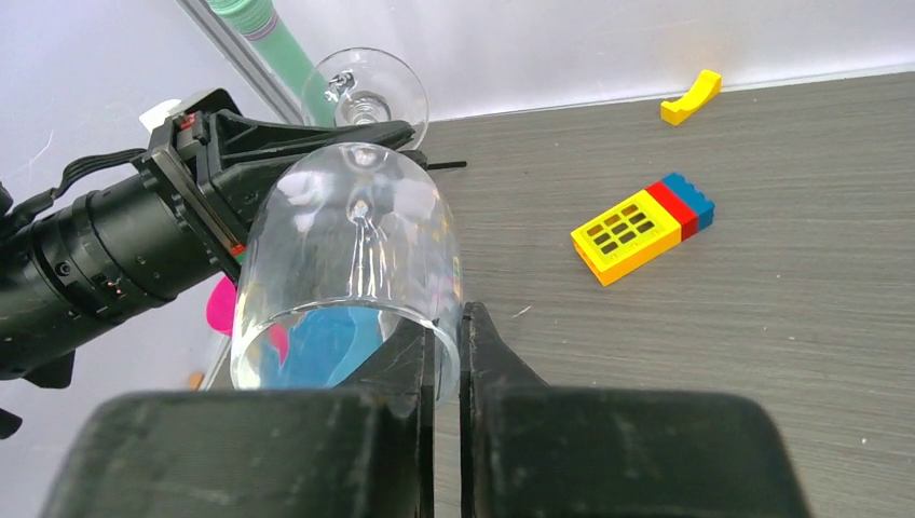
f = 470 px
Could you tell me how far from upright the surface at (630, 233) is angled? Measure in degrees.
88
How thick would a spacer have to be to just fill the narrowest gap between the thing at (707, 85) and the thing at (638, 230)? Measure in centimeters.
13
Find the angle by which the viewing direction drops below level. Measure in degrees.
50
